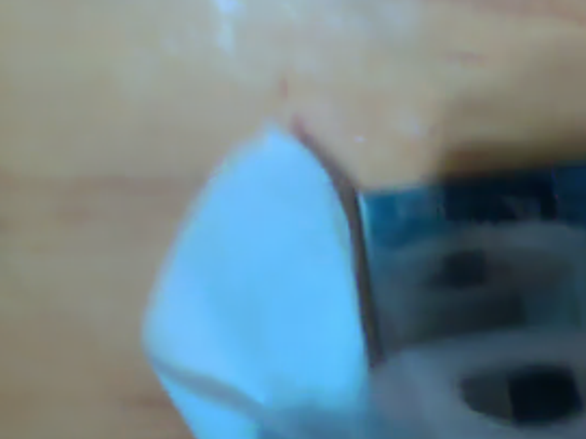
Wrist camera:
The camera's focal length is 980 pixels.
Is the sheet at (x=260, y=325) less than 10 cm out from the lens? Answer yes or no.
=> no
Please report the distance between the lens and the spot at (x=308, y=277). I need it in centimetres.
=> 24.5
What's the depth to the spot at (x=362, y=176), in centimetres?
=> 30.9
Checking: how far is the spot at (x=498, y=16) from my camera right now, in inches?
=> 11.6
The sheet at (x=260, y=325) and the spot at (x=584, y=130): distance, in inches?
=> 4.9
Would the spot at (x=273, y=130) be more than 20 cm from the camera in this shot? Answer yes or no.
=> yes
